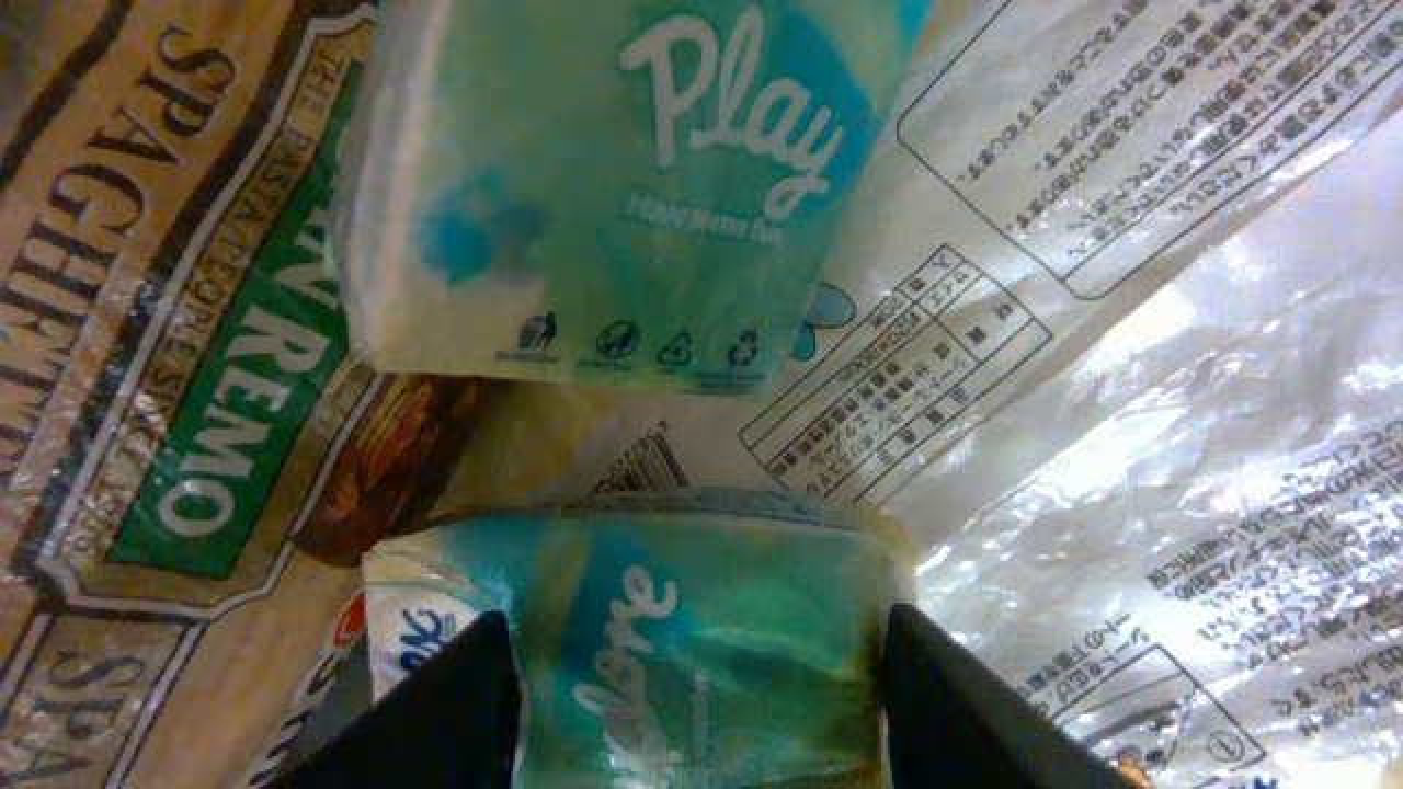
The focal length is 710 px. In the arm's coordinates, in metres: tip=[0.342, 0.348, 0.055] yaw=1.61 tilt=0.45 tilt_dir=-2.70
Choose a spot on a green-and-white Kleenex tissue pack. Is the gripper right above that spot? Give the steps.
Green-and-white Kleenex tissue pack: pixel (698, 645)
Spot straight below the gripper: (698, 647)
Offset right in the image ≈ 0.003 m
Offset up in the image ≈ 0.006 m
Image right, in the arm's axes = (cos(yaw), sin(yaw)) = (cos(1.61), sin(1.61)) = (-0.039, 0.999)
Image up, in the arm's axes = (-sin(yaw), cos(yaw)) = (-0.999, -0.039)
Move = offset right × image right + offset up × image up = 0.003 × (-0.039, 0.999) + 0.006 × (-0.999, -0.039) = (-0.006, 0.003) m
Goal = tip + move = (0.342, 0.348) + (-0.006, 0.003) = (0.336, 0.351) m
Distance to move = √((-0.006)² + 0.003²) = 0.007 m
Lined up (within 0.02 m)? 0.007 < 0.02, so yes
